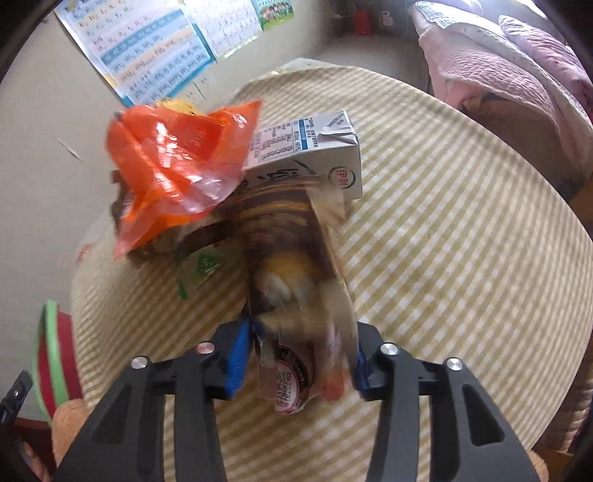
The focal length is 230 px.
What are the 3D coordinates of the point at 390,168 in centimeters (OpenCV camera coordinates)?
(7.2, -6.4, 15.8)

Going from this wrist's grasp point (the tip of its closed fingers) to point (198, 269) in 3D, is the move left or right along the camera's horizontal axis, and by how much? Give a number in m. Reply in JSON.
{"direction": "left", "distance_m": 0.066}

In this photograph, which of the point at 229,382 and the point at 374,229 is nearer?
the point at 229,382

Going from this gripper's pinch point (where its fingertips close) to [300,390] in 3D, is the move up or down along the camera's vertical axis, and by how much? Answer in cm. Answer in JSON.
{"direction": "down", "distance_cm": 2.6}

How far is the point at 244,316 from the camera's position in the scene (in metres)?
0.11

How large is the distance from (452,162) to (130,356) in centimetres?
32.9

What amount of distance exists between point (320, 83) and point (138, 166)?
0.24m

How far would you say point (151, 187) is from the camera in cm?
9.0

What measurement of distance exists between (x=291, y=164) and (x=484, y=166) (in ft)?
0.55

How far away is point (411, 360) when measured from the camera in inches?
2.68

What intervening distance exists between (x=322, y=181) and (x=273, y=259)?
57 millimetres

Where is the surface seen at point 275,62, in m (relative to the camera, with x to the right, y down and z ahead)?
(-0.111, -0.975, 0.877)

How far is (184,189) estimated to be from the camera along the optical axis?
0.325 ft

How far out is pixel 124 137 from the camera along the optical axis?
0.10m

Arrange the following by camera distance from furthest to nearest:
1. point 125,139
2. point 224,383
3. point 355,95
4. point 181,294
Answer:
point 355,95, point 181,294, point 125,139, point 224,383

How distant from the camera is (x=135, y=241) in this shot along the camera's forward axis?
90mm

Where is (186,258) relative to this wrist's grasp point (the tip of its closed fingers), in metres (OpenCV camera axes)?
(-0.070, -0.032, 0.001)

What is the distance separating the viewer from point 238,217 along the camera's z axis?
12.0 cm

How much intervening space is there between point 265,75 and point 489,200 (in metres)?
0.33

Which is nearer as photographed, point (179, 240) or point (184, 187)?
point (184, 187)

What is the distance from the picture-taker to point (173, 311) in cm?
15.6

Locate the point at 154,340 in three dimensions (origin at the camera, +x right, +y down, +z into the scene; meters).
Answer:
(-0.117, 0.074, 0.151)

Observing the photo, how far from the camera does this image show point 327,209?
115mm

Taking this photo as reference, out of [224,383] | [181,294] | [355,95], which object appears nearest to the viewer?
[224,383]

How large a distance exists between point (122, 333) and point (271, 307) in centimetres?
18.0

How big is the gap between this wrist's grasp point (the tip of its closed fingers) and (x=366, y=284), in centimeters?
4.4

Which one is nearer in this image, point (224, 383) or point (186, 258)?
point (224, 383)
